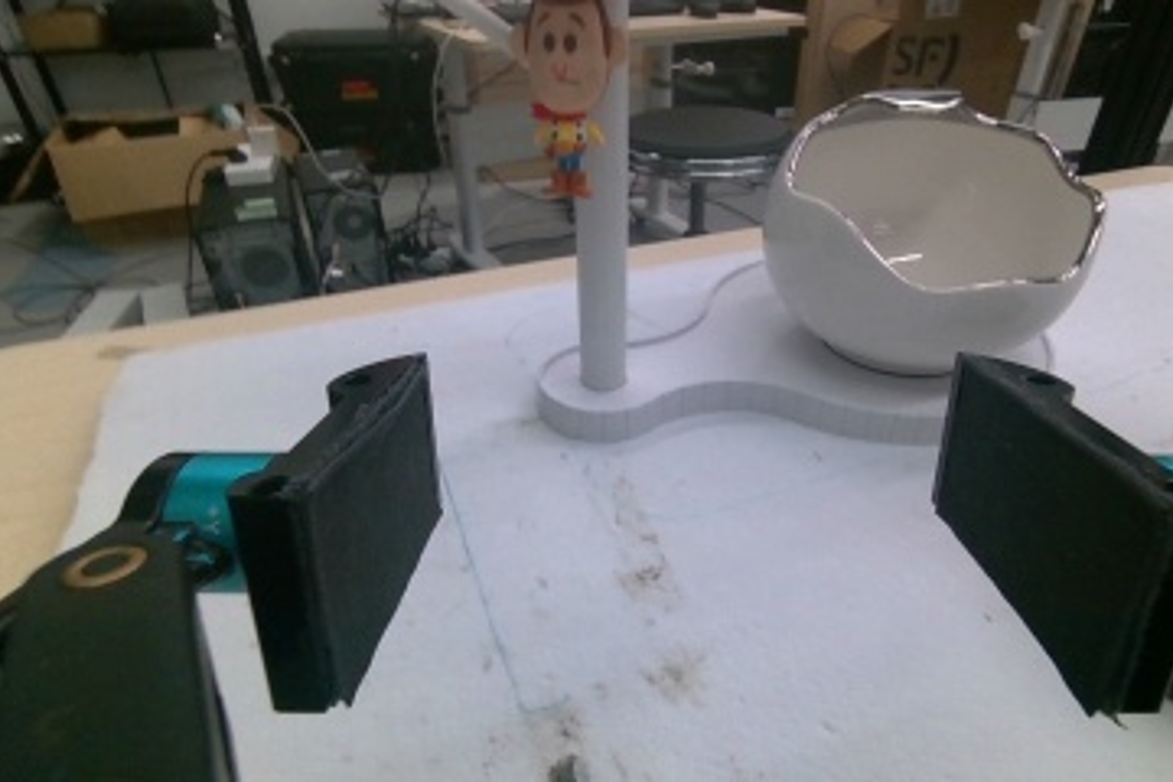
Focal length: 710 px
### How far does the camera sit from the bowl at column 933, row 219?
The camera is 35.1 cm from the bowl at column 933, row 219.

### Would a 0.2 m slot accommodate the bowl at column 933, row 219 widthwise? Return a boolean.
True

